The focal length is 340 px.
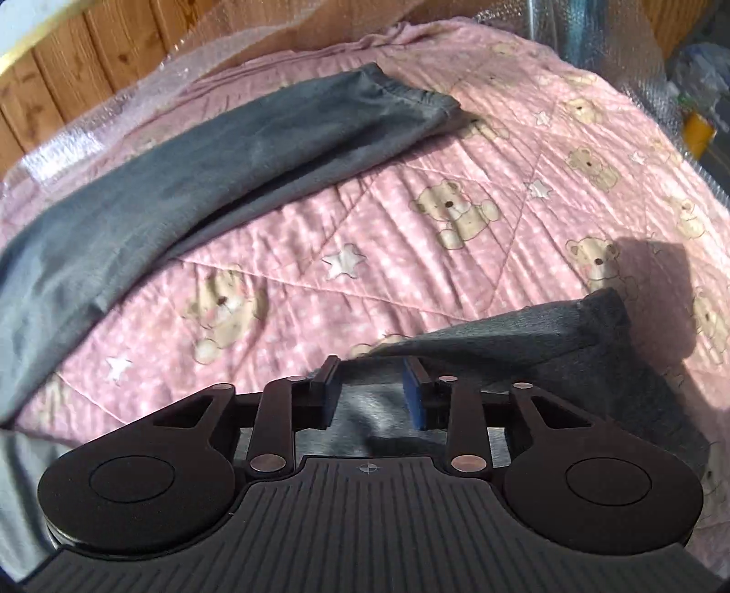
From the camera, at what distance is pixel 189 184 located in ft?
0.820

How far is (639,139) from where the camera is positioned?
292mm

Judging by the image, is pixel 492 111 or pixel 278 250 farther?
pixel 492 111

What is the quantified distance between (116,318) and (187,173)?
0.461 ft

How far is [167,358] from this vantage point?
0.186m

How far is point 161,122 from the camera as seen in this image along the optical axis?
335 mm

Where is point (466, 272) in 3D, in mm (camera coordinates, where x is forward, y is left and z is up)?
(210, -58, 12)

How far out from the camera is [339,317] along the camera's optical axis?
0.198m

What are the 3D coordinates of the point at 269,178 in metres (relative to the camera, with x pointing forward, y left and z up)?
(0.243, 0.080, 0.086)

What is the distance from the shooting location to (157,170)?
272 mm

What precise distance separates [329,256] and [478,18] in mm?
515

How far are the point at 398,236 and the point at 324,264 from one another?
2.07 inches

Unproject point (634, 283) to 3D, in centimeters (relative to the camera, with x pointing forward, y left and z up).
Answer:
(19.8, -19.2, 0.6)

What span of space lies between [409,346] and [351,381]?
0.035 meters

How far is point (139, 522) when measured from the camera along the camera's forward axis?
3.5cm

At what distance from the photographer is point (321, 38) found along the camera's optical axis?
1.266ft

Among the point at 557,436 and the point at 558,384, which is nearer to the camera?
the point at 557,436

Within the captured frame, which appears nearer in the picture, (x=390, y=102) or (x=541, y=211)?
(x=541, y=211)

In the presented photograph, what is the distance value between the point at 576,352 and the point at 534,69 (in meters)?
0.431

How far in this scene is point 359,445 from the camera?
13.7 cm

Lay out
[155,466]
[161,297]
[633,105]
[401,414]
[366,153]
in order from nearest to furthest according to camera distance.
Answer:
[155,466] → [401,414] → [161,297] → [366,153] → [633,105]

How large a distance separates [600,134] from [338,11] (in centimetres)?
37.7

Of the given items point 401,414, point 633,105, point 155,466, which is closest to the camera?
point 155,466
